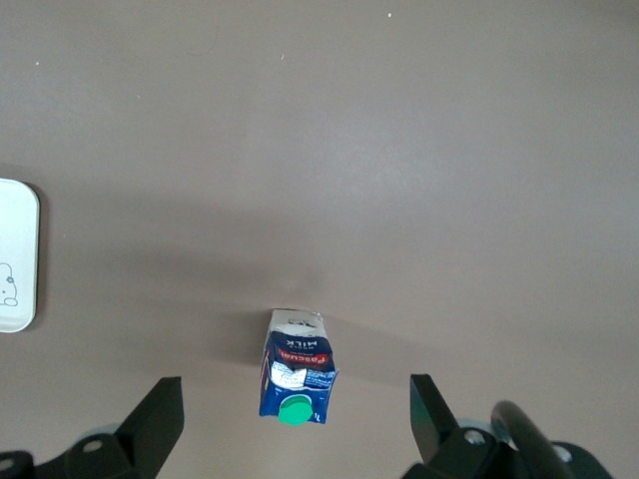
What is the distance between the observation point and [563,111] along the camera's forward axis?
55.7cm

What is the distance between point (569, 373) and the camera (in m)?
0.621

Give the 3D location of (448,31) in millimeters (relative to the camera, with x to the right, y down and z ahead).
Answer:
(177, -292, 533)

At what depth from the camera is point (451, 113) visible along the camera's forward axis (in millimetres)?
550

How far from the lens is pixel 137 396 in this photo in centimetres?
59.2

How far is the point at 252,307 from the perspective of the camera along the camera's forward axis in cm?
57.9

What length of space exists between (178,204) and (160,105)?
137 mm

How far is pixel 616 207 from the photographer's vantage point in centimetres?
58.2

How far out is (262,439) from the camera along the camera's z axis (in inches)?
24.13

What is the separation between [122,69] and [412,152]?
0.417 metres

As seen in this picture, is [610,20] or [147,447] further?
[610,20]

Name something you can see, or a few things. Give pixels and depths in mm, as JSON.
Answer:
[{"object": "milk", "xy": [297, 374], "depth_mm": 383}, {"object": "tray", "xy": [15, 254], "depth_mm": 544}]

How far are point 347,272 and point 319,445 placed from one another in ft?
0.947

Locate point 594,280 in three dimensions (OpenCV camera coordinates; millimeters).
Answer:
(427, 62, 599)

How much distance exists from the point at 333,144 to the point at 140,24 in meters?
0.305

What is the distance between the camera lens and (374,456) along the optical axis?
24.68 inches
